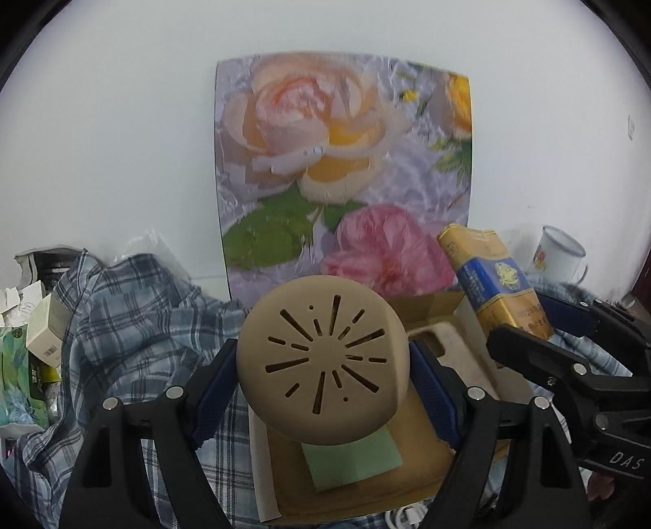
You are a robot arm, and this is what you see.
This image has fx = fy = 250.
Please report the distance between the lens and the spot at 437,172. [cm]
I'd estimate 24cm.

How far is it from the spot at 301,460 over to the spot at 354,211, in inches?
About 9in apart.

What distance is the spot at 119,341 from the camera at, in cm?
18cm.

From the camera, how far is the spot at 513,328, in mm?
Close to 84mm.

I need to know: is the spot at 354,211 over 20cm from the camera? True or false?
true

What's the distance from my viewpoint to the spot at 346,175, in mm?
Close to 240mm.

